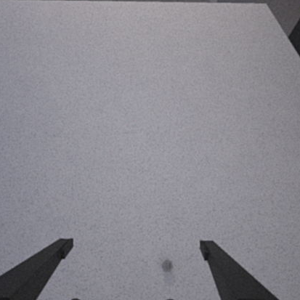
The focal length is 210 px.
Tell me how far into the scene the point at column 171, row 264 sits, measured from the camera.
Roughly 26.2 centimeters from the viewpoint.
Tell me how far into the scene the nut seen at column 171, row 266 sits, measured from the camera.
Roughly 26.1 centimeters from the viewpoint.
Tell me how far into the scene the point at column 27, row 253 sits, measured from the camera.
Roughly 27.3 centimeters from the viewpoint.
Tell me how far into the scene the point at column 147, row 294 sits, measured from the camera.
Roughly 25.2 centimeters from the viewpoint.
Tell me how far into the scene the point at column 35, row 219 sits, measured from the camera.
Roughly 29.3 centimeters from the viewpoint.
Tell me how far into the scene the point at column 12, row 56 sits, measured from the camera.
Roughly 45.3 centimeters from the viewpoint.
